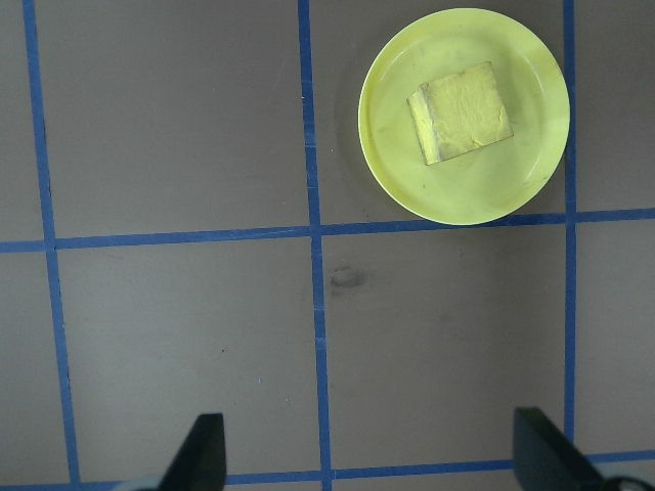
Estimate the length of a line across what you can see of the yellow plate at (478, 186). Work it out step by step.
True size ≈ 18.6 cm
Opposite edges: (358, 116), (568, 116)
Size in pixels = 568 − 358 = 210 px
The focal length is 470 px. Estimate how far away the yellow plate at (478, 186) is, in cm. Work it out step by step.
Distance from the camera = focal length × true size / size in pixels = 470 × 18.6 / 210 = 41.6 cm
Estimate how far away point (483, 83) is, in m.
0.37
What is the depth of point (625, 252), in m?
0.45
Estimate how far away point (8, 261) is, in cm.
43.5
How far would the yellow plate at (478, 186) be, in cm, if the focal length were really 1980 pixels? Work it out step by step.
Distance from the camera = focal length × true size / size in pixels = 1980 × 18.6 / 210 = 175.4 cm
